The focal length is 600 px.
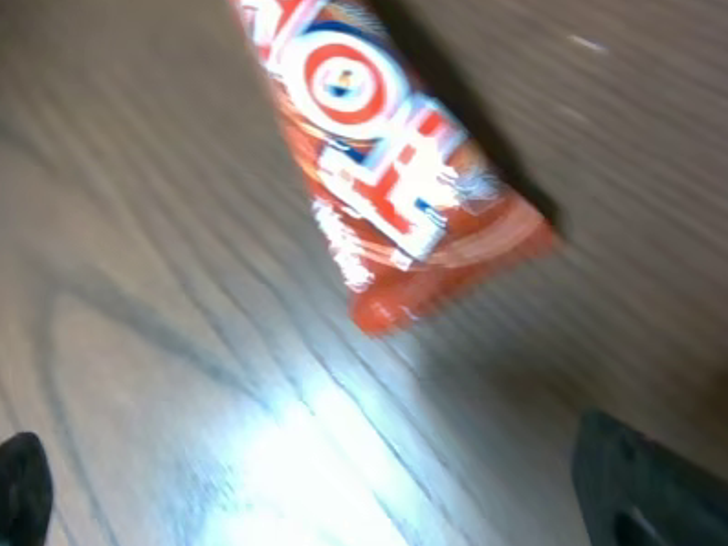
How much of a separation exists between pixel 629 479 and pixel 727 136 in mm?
90

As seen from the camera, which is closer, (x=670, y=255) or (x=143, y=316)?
(x=670, y=255)

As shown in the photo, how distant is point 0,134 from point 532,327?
21.7 centimetres

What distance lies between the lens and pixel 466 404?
0.152 metres

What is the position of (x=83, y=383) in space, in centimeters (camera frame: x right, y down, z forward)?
(-9.7, 3.9, 19.8)

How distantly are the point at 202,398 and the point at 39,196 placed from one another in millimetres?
108

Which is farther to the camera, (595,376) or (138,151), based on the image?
(138,151)

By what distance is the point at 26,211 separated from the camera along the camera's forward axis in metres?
0.218

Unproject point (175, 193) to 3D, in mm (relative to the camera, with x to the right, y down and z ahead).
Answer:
(-63, -27, 192)

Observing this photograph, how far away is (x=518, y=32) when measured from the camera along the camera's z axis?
0.156m

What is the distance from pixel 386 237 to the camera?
146 millimetres

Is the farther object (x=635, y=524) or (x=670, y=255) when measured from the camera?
(x=670, y=255)

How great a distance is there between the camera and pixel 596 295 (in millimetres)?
144

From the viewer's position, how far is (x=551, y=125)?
0.151 metres

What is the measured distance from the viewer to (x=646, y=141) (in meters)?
0.143

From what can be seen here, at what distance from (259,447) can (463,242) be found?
0.084 meters

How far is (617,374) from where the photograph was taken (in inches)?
5.54

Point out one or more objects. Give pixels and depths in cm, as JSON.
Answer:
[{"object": "table", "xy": [83, 299], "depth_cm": 20.2}, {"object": "candy bar", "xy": [369, 141], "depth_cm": 14.6}]
